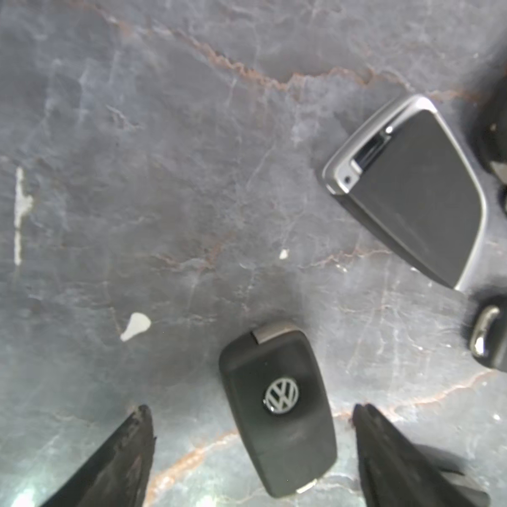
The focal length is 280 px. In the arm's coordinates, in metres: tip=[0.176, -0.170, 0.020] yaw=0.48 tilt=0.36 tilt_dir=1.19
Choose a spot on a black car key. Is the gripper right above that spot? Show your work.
Black car key: pixel (268, 366)
Going straight down, the gripper lands at: (252, 414)
Offset right in the image ≈ 0.006 m
Offset up in the image ≈ 0.016 m
Image right, in the arm's axes = (cos(yaw), sin(yaw)) = (cos(0.48), sin(0.48)) = (0.887, 0.462)
Image up, in the arm's axes = (-sin(yaw), cos(yaw)) = (-0.462, 0.887)
Move = offset right * image right + offset up * image up = 0.006 * (0.887, 0.462) + 0.016 * (-0.462, 0.887) = (-0.002, 0.017) m
Goal = tip + move = (0.176, -0.170) + (-0.002, 0.017) = (0.174, -0.153) m
Length of the move = sqrt((-0.002)^2 + 0.017^2) = 0.017 m
Lined up (within 0.02 m)? 0.017 < 0.02, so yes
